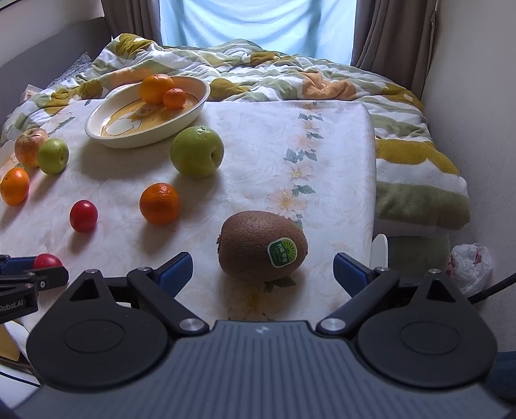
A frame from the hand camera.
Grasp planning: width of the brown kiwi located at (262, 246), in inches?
Close to 2.4 in.
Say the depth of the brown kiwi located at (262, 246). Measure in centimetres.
It's roughly 14.9 cm from the lens.
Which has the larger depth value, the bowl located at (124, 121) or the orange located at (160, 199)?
It's the bowl.
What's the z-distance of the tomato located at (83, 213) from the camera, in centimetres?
It's about 18.1 cm away.
